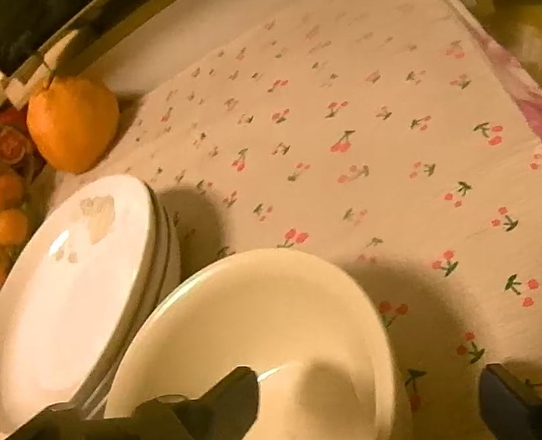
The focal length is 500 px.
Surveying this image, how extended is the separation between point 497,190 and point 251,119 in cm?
20.3

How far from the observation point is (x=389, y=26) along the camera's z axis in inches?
12.98

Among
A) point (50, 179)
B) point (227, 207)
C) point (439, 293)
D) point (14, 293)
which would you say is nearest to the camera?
point (439, 293)

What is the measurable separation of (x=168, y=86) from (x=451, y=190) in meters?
0.36

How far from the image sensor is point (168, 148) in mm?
402

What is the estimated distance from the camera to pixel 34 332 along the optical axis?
0.31m

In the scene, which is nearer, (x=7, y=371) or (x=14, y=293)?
(x=7, y=371)

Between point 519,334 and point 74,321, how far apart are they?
0.26 meters

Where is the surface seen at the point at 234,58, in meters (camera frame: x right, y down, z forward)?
(-0.037, -0.149, 0.444)

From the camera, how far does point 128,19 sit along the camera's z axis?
0.48m

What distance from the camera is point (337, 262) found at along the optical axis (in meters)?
0.23

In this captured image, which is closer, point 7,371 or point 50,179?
point 7,371

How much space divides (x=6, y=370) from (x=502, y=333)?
303 mm

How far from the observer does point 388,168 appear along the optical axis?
247mm

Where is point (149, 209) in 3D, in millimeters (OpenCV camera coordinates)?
(-65, -6, 259)

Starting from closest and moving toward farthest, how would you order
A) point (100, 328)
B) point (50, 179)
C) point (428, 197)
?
point (428, 197) → point (100, 328) → point (50, 179)

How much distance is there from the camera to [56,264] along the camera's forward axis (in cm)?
34.0

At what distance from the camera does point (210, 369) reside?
176 millimetres

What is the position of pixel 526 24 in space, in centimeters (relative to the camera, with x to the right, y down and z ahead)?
(32.1, -26.6, 55.5)

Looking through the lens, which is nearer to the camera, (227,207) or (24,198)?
(227,207)

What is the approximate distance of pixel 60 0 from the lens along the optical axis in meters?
0.41

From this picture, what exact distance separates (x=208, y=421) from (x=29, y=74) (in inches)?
20.24

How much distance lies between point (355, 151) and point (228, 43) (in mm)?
264
